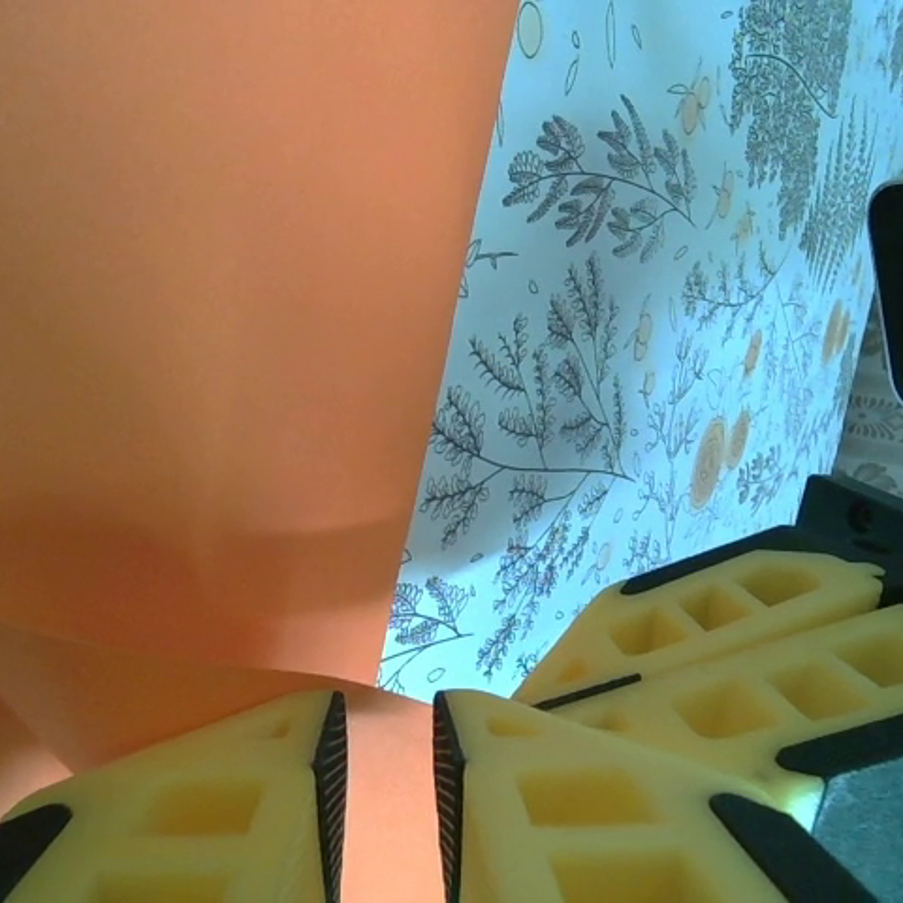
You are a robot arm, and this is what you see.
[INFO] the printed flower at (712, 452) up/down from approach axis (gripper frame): 0.057 metres down
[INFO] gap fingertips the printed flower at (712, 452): 0.244 metres
